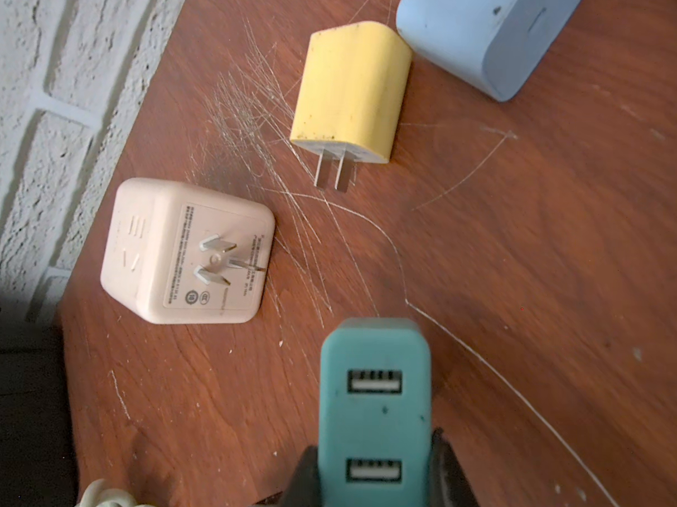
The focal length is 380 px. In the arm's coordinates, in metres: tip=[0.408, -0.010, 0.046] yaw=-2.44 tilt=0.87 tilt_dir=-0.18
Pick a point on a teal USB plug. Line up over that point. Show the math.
Teal USB plug: at (372, 389)
Where the gripper would land: (385, 468)
Gap right in the image ~ 0.008 m, ignoring height (the point only appears left of the landing spot because of the viewpoint)
Gap up in the image ~ 0.020 m
Image right, in the arm's axes = (cos(yaw), sin(yaw)) = (cos(-2.44), sin(-2.44)) = (-0.764, -0.645)
Image up, in the arm's axes = (-sin(yaw), cos(yaw)) = (0.645, -0.764)
Move = gap right * image right + gap up * image up = 0.008 * (-0.764, -0.645) + 0.020 * (0.645, -0.764) = (0.007, -0.020) m
Goal = tip + move = (0.408, -0.010) + (0.007, -0.020) = (0.415, -0.030) m
Length of the move = sqrt(0.007**2 + (-0.020)**2) = 0.021 m
Already lined up (within 0.02 m)? 0.021 >= 0.02, so no
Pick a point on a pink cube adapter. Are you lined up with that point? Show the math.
Pink cube adapter: at (187, 253)
Where the gripper would land: (385, 468)
Gap right in the image ~ -0.099 m
Gap up in the image ~ 0.060 m
Image right, in the arm's axes = (cos(yaw), sin(yaw)) = (cos(-2.44), sin(-2.44)) = (-0.764, -0.645)
Image up, in the arm's axes = (-sin(yaw), cos(yaw)) = (0.645, -0.764)
Move = gap right * image right + gap up * image up = -0.099 * (-0.764, -0.645) + 0.060 * (0.645, -0.764) = (0.114, 0.018) m
Goal = tip + move = (0.408, -0.010) + (0.114, 0.018) = (0.522, 0.008) m
Length of the move = sqrt(0.114**2 + 0.018**2) = 0.115 m
Lined up (within 0.02 m)? 0.115 >= 0.02, so no
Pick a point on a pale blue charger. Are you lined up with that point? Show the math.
Pale blue charger: at (495, 1)
Where the gripper would land: (385, 468)
Gap right in the image ~ 0.030 m
Gap up in the image ~ 0.116 m
Image right, in the arm's axes = (cos(yaw), sin(yaw)) = (cos(-2.44), sin(-2.44)) = (-0.764, -0.645)
Image up, in the arm's axes = (-sin(yaw), cos(yaw)) = (0.645, -0.764)
Move = gap right * image right + gap up * image up = 0.030 * (-0.764, -0.645) + 0.116 * (0.645, -0.764) = (0.052, -0.108) m
Goal = tip + move = (0.408, -0.010) + (0.052, -0.108) = (0.460, -0.118) m
Length of the move = sqrt(0.052**2 + (-0.108)**2) = 0.120 m
Lined up (within 0.02 m)? 0.120 >= 0.02, so no
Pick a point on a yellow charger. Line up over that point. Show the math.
Yellow charger: at (350, 93)
Where the gripper would land: (385, 468)
Gap right in the image ~ -0.026 m
Gap up in the image ~ 0.111 m
Image right, in the arm's axes = (cos(yaw), sin(yaw)) = (cos(-2.44), sin(-2.44)) = (-0.764, -0.645)
Image up, in the arm's axes = (-sin(yaw), cos(yaw)) = (0.645, -0.764)
Move = gap right * image right + gap up * image up = -0.026 * (-0.764, -0.645) + 0.111 * (0.645, -0.764) = (0.091, -0.068) m
Goal = tip + move = (0.408, -0.010) + (0.091, -0.068) = (0.499, -0.078) m
Length of the move = sqrt(0.091**2 + (-0.068)**2) = 0.114 m
Already lined up (within 0.02 m)? 0.114 >= 0.02, so no
